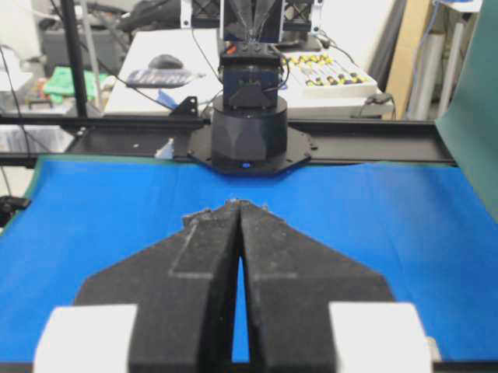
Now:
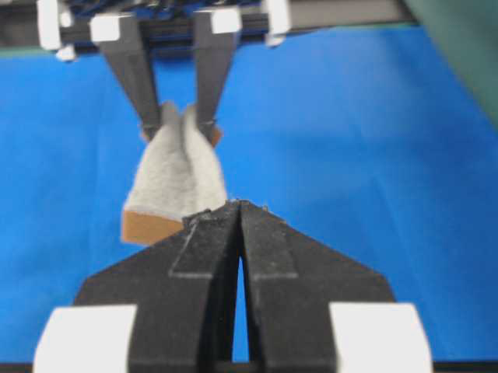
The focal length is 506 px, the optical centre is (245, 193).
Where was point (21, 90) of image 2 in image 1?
[103, 189]
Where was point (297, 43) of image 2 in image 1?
[345, 172]
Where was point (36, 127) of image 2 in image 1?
[113, 219]
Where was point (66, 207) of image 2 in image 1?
hidden
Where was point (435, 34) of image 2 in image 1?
[470, 175]
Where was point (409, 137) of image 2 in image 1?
[445, 261]
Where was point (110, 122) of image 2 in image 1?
[177, 222]
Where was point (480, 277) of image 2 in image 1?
out of view
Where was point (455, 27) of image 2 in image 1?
[488, 170]
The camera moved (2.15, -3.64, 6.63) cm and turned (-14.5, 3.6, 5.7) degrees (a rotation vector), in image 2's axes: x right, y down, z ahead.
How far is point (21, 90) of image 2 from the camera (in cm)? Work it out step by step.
Same point in image 1: (103, 189)
Lens distortion: small
Without the rotation = (103, 189) rotated by (14.5, -3.6, -5.7) degrees = (57, 73)
Shift in x = 57 - 21 = 36 px
Pixels from centre = 57 - 245 = -188 px
Depth = (focal length × move right - pixels from centre × move ahead) / shift = (506 × 2.15 - (-188) × 6.63) / 36 = (1087.9 - (-1246.44)) / 36 = 2334.34 / 36 = 64.8 cm
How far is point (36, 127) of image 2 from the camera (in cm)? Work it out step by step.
Same point in image 1: (113, 219)
Lens distortion: small
Without the rotation = (113, 219) rotated by (14.5, -3.6, -5.7) degrees = (73, 104)
Shift in x = 73 - 36 = 37 px
Pixels from centre = 73 - 245 = -172 px
Depth = (focal length × move right - pixels from centre × move ahead) / shift = (506 × 2.15 - (-172) × 6.63) / 37 = (1087.9 - (-1140.36)) / 37 = 2228.26 / 37 = 60.2 cm
